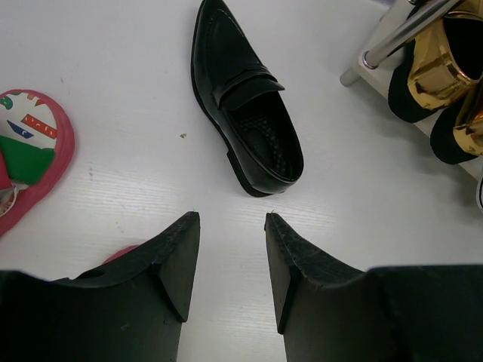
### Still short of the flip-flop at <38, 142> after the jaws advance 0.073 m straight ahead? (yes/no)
Yes.

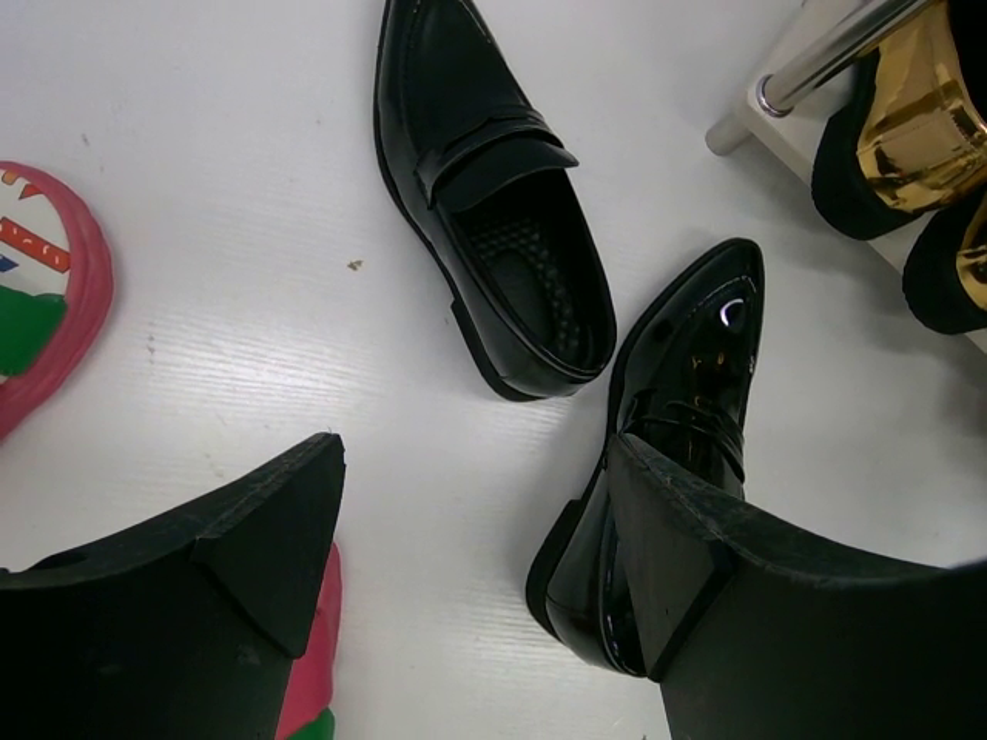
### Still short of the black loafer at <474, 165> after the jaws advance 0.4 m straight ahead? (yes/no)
No.

